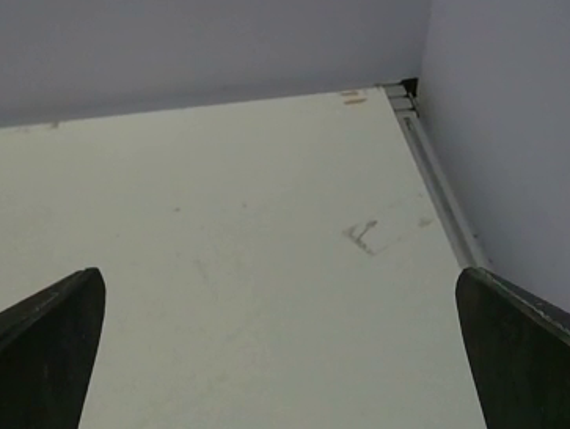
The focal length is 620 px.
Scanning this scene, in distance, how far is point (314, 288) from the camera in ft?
2.038

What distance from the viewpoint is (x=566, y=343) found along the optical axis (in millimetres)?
94

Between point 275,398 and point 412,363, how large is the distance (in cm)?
12.7

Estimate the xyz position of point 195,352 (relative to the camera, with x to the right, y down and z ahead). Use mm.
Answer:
(-83, 127, 576)

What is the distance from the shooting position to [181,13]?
0.744m

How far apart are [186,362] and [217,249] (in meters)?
0.133

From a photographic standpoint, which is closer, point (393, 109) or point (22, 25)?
point (22, 25)

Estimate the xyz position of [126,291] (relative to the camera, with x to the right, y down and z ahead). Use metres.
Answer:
(-0.159, 0.077, 0.625)

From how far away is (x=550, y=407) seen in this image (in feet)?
0.324

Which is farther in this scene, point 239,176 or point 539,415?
point 239,176

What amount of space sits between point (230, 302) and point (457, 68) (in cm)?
37.8

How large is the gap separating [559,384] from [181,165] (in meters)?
0.678

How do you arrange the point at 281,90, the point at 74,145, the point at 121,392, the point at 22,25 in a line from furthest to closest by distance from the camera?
the point at 281,90 → the point at 74,145 → the point at 22,25 → the point at 121,392

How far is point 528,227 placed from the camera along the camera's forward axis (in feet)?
1.921

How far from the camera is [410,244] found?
657 mm

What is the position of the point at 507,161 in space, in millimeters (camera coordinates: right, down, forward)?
(222, -54, 614)

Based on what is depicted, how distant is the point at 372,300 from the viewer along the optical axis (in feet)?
2.004

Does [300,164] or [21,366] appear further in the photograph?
[300,164]

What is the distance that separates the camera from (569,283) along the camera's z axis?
1.725ft

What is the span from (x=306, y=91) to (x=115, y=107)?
26.4 centimetres

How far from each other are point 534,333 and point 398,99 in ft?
2.523

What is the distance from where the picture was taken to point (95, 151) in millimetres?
769

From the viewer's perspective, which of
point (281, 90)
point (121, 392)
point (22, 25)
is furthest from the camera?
point (281, 90)
